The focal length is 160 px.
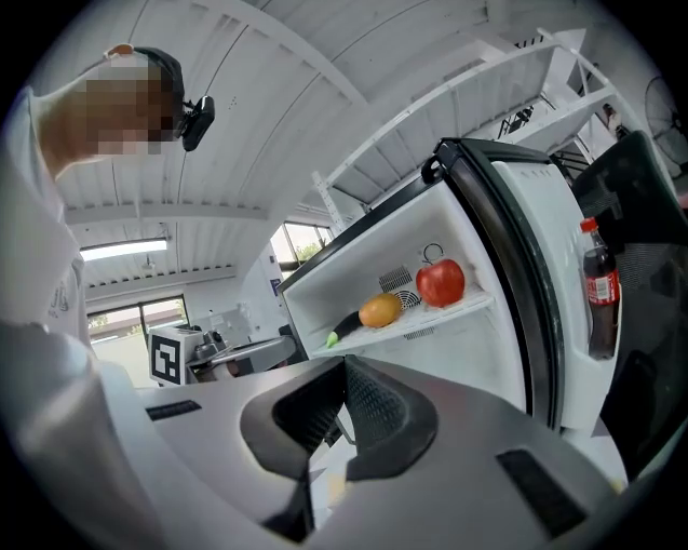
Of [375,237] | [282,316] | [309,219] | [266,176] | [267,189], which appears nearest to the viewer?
[375,237]

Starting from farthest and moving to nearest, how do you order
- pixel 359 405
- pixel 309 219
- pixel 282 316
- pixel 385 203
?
pixel 309 219 > pixel 282 316 > pixel 385 203 > pixel 359 405

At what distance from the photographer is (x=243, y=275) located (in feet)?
10.789

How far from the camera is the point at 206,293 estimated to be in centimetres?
269.5

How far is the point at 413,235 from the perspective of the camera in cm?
31.6

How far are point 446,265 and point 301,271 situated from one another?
26.3cm

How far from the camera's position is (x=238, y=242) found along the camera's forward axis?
8.670 ft

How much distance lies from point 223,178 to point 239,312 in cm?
239.2

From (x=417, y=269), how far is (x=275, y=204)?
7.877 feet

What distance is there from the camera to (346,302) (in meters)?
0.504

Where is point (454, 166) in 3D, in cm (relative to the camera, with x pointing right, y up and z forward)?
(11.0, 10.9, 12.7)

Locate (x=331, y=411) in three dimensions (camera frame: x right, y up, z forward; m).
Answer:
(-0.008, -0.084, 0.084)

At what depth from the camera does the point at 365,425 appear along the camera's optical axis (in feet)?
0.244

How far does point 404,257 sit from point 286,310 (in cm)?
32.1

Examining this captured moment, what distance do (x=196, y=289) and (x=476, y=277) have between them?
155.45 inches

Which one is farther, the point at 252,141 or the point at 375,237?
the point at 252,141

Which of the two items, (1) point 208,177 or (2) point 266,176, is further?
(2) point 266,176

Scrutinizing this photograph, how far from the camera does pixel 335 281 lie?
43.6 centimetres

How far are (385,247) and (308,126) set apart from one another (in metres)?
1.833

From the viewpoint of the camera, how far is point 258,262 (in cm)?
375.8

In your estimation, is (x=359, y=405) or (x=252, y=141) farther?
(x=252, y=141)

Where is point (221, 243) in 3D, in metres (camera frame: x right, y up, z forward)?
(-2.126, 0.545, 2.436)

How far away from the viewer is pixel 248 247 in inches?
114.21
